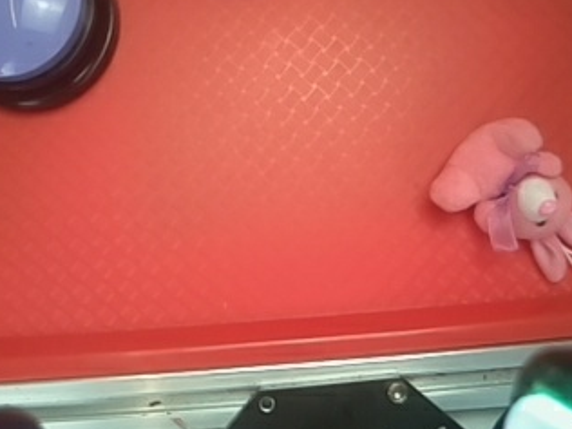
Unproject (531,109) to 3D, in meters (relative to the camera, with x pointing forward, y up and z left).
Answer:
(0.296, 0.053, -0.123)

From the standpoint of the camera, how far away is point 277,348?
0.28 m

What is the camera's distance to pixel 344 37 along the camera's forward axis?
0.30m

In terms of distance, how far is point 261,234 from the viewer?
0.951 feet

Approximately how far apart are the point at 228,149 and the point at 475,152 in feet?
0.39

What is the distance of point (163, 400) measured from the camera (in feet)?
0.93

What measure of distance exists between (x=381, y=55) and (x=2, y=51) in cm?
17.6

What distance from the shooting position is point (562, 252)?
287mm

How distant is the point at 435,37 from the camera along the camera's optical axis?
0.30 metres

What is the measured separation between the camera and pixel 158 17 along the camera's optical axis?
297 mm

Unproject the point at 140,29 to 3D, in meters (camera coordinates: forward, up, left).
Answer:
(0.296, 0.091, 0.072)

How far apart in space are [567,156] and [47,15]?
256mm

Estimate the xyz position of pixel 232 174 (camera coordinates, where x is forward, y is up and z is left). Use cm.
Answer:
(29.2, 1.9, 2.6)

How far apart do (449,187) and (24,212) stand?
20.5 centimetres

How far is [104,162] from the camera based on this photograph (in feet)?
0.95

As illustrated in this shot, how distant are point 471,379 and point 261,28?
0.656 ft

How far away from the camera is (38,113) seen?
29.2 cm

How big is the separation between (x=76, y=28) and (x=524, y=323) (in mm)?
248
